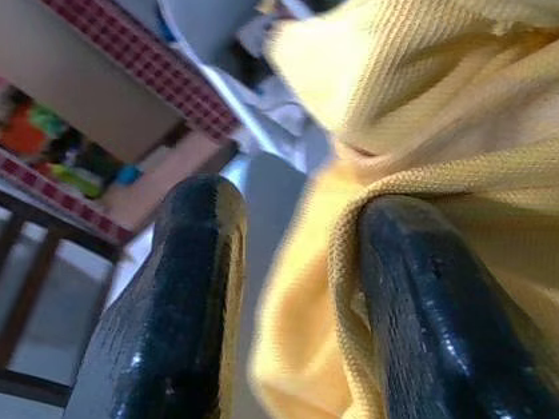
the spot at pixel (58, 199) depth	1218 mm
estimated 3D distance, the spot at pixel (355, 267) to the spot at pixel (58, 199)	1234 mm
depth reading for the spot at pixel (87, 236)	1110 mm
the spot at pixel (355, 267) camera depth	97 mm
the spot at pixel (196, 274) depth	67 mm
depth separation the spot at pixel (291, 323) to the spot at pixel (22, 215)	942 mm
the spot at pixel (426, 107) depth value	101 mm
